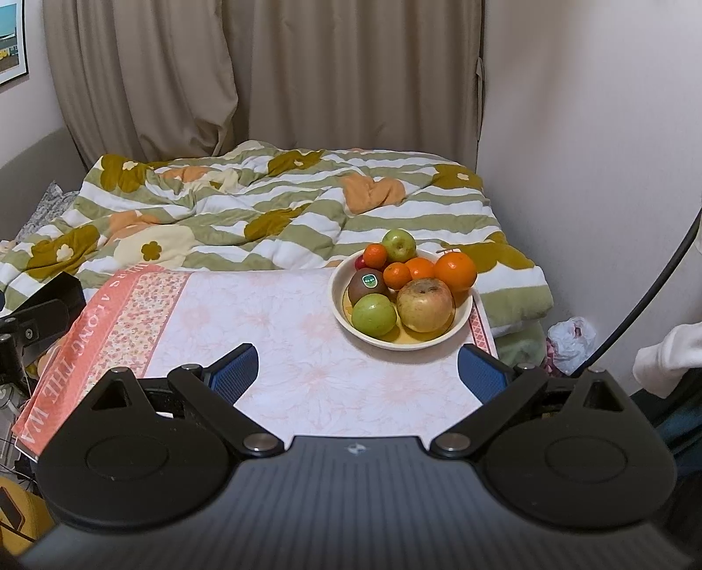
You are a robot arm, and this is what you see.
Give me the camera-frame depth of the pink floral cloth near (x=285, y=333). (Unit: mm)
437
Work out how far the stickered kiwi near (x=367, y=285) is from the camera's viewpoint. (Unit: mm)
442
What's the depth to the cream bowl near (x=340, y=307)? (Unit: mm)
457
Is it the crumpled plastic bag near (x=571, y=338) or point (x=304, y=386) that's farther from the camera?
crumpled plastic bag near (x=571, y=338)
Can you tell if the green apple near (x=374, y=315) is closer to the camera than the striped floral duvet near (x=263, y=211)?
Yes.
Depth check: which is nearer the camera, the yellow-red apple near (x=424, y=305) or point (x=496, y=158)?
yellow-red apple near (x=424, y=305)
